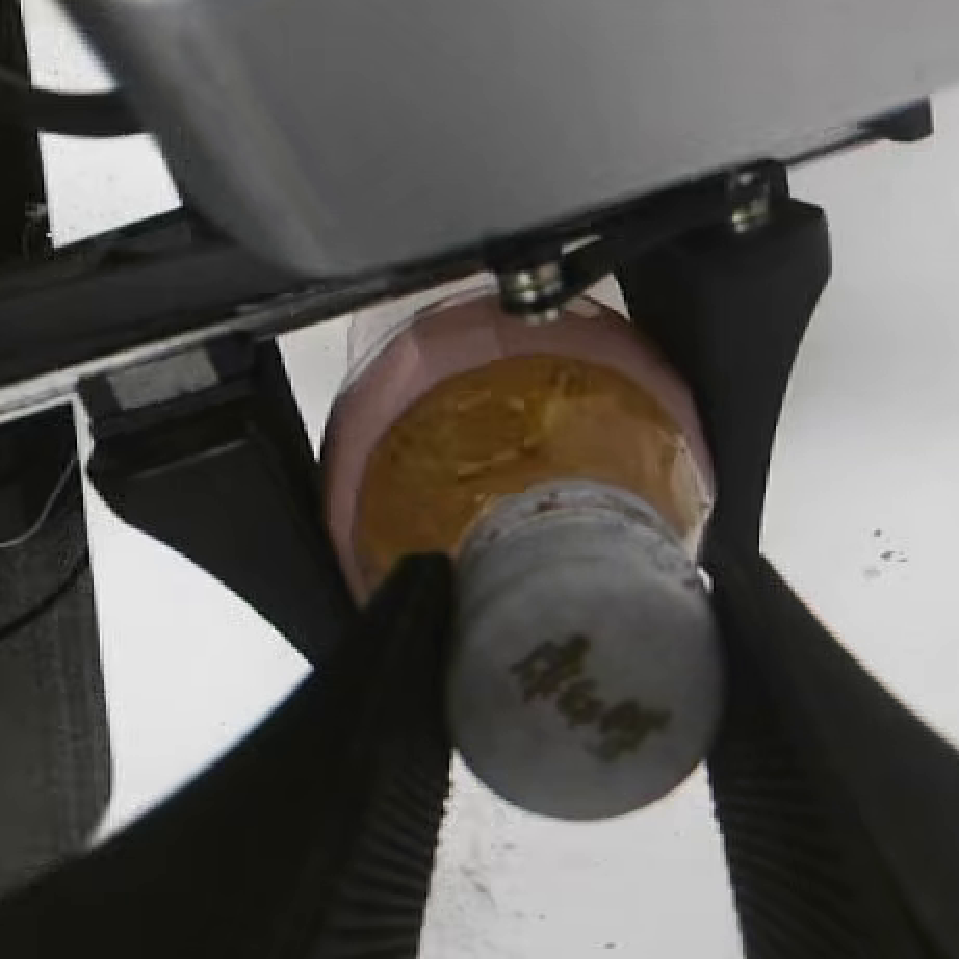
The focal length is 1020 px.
### How wide is the grey cap at <587, 672>, for grasping purposes in mm? Leave out the unit.
27

### What's the as-the-crow-flies distance from the bottle at <504, 444> to the grey cap at <587, 672> in mm? Leave out the unit.
42

### If I'm looking through this camera, how far away is the bottle at <504, 444> in mm? Leave out the unit.
136

### Checking: how far is the grey cap at <587, 672> from my camera right now in mm? Leave out the unit.
101

